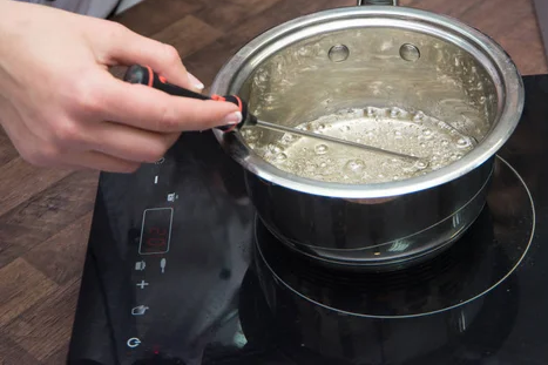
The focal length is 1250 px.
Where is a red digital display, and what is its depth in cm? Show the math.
Position in the image: (156, 231)
Opposite edges: (150, 254), (161, 208)
Size in pixels = sqrt((161 - 150)^2 + (254 - 208)^2) = 47 px
Actual size ≈ 3.0 cm
Distance = focal length * actual size / size in pixels = 1250 * 3.0 / 47 = 79.8 cm
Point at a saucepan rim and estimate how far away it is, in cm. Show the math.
Position in the image: (376, 18)
Opposite edges: (216, 93), (521, 88)
Size in pixels = sqrt((521 - 216)^2 + (93 - 88)^2) = 305 px
Actual size ≈ 18.4 cm
Distance = focal length * actual size / size in pixels = 1250 * 18.4 / 305 = 75.4 cm
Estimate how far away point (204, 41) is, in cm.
97.5
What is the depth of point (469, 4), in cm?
98.5
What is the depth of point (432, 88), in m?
0.845
